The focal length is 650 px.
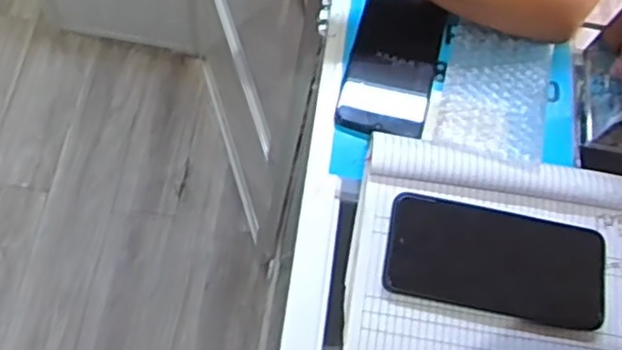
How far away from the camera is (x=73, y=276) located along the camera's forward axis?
142.9 centimetres

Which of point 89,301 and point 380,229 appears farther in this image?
point 89,301

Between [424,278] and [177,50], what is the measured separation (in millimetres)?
1342

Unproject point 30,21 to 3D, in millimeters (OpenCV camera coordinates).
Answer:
(-725, -397, 1714)

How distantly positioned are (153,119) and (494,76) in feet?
3.987

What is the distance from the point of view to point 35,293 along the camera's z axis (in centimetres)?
141.2

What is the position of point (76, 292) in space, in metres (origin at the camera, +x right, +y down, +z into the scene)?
(-0.502, 0.250, 1.414)

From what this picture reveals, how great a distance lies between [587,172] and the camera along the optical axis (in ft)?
1.672

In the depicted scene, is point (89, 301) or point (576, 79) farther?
point (89, 301)

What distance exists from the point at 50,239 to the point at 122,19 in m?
0.562

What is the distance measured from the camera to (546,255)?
49.9 cm

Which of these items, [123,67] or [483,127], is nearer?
[483,127]

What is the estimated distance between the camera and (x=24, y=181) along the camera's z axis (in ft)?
5.085

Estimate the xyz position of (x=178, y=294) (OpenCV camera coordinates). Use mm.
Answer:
(-299, 269, 1481)

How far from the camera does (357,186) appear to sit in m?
0.521

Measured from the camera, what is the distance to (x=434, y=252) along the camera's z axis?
1.612ft

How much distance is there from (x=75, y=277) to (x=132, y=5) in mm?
654

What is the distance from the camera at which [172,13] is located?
1.592m

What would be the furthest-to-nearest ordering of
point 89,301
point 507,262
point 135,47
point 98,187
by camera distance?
point 135,47 > point 98,187 > point 89,301 > point 507,262

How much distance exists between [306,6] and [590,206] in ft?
1.037

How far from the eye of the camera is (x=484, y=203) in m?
0.520

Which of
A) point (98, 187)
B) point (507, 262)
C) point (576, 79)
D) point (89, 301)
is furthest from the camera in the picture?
point (98, 187)

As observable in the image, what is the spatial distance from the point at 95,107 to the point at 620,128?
135.7 cm
